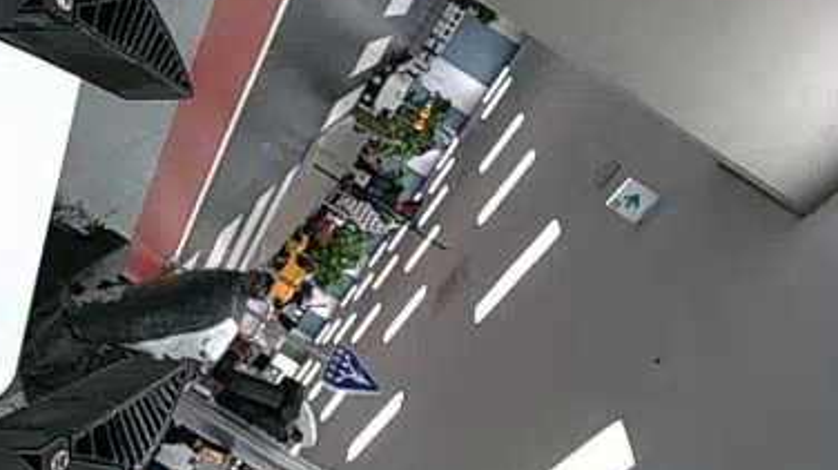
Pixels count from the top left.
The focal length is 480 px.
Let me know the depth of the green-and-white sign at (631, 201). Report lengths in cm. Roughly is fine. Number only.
304

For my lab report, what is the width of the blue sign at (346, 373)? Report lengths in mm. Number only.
350

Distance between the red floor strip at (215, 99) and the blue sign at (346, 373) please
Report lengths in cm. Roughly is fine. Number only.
226

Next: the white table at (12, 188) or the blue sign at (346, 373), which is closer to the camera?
white table

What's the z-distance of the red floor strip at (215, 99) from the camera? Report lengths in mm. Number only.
2984

